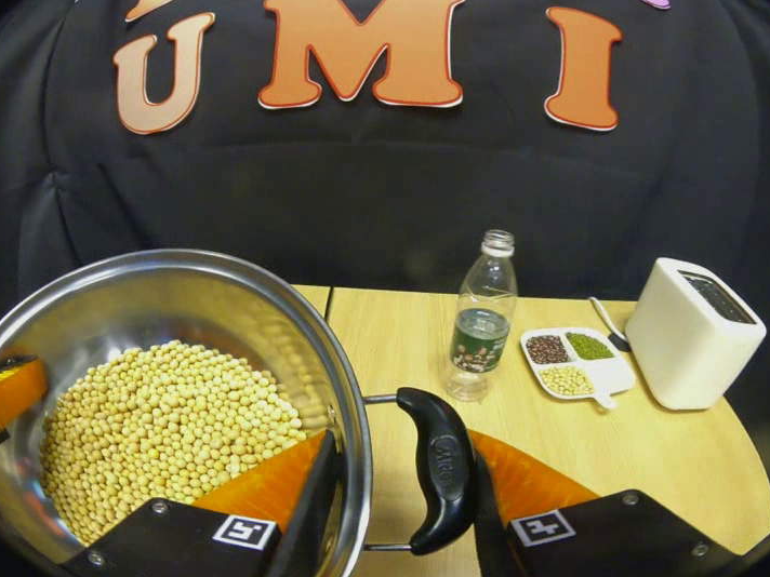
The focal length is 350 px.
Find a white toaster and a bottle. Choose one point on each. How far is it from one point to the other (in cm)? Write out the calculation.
White toaster: pixel (667, 331), depth ≈ 35.9 cm
Bottle: pixel (485, 311), depth ≈ 33.3 cm
Gap across the image ≈ 29.2 cm
Depth gap = 35.9 - 33.3 = 2.6 cm
Distance = √(gap across the image² + depth gap²) = √(29.2² + 2.6²) = 29.3 cm
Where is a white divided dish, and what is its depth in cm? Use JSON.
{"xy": [609, 371], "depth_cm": 40.7}
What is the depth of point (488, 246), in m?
0.315
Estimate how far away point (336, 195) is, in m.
0.622
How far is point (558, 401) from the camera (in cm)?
38.3
